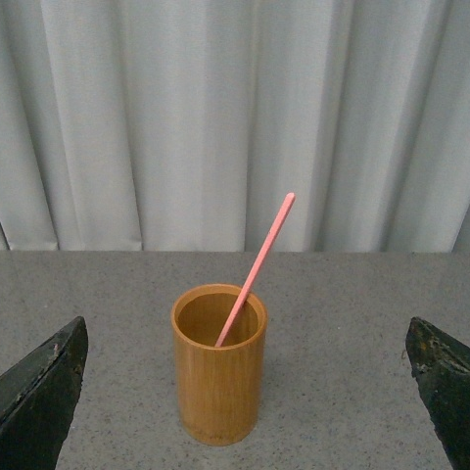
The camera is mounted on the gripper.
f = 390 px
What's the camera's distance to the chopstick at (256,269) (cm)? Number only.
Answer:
33.8
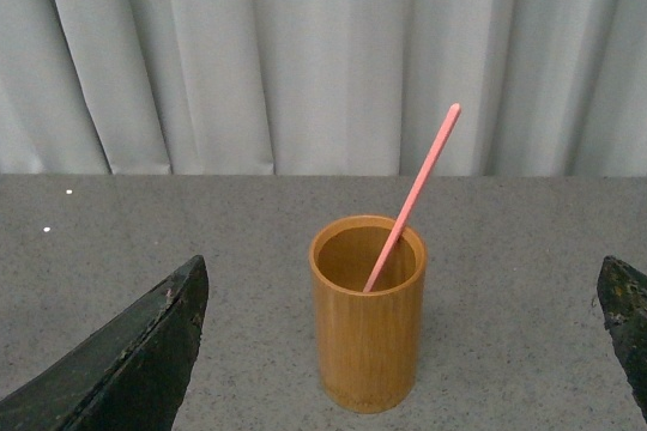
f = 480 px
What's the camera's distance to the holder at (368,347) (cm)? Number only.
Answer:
31.8
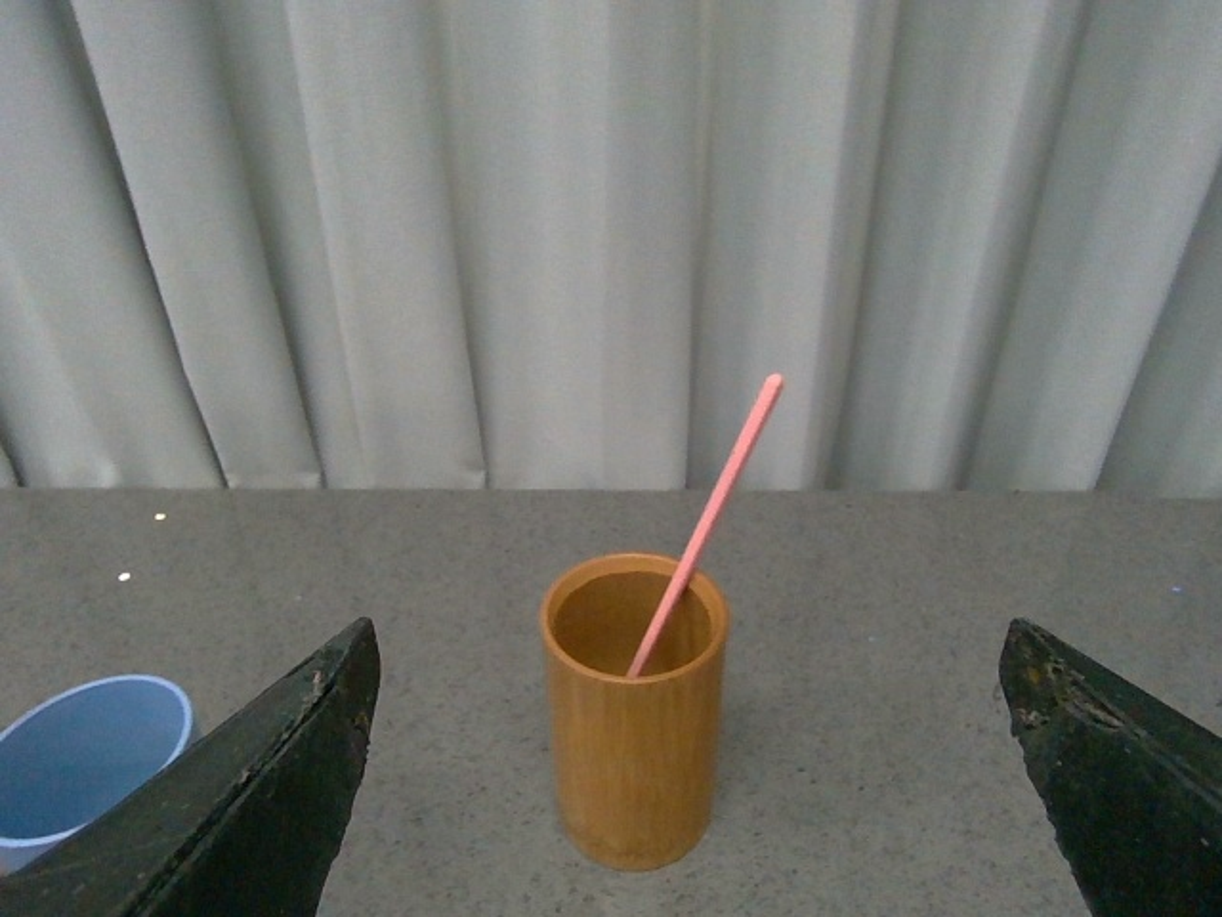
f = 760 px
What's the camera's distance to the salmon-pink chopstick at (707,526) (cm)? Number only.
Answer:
33.6
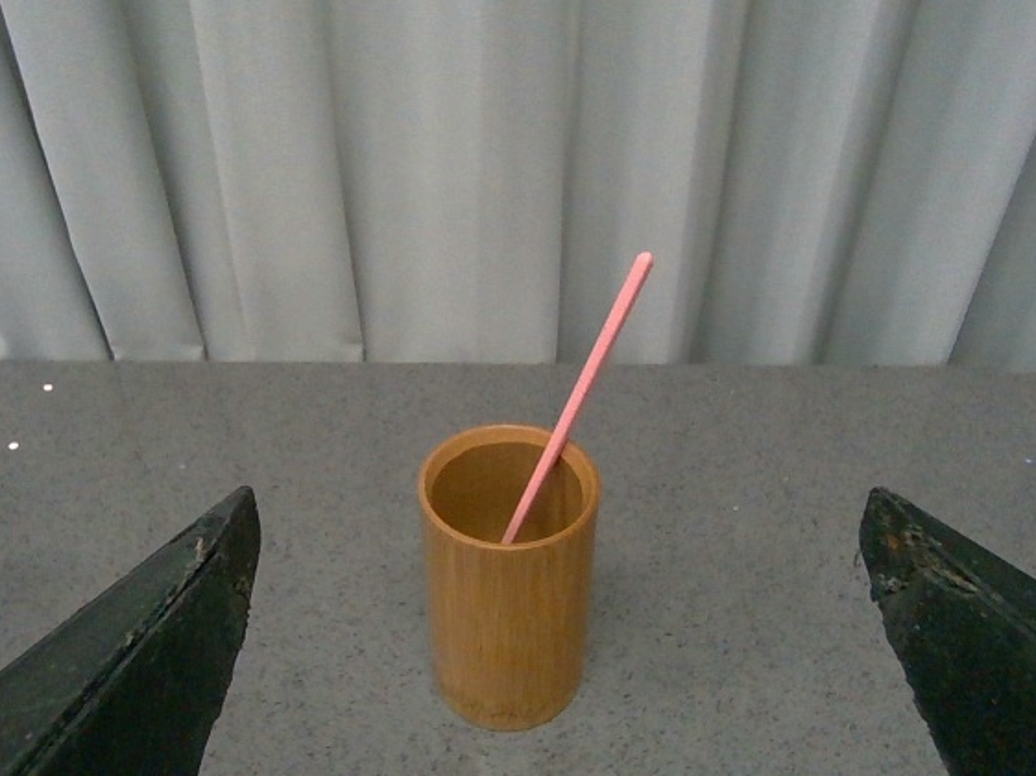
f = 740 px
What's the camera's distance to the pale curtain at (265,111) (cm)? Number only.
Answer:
51.9
